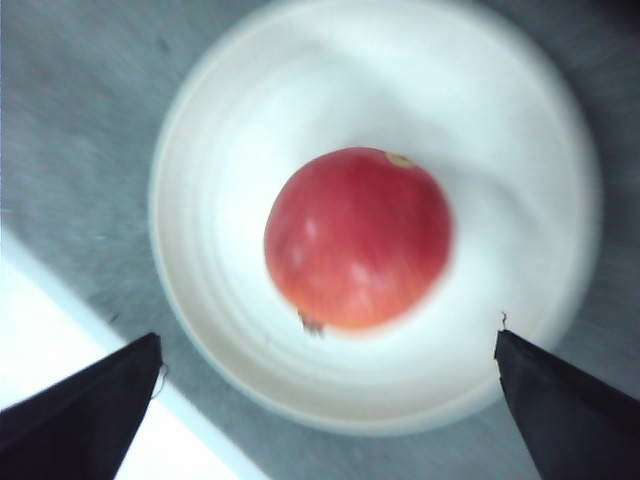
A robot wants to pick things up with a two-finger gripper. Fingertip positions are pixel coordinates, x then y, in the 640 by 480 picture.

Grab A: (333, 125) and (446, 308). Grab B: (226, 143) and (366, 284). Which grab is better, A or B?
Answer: A

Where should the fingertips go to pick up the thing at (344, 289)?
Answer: [[282, 163], [438, 307]]

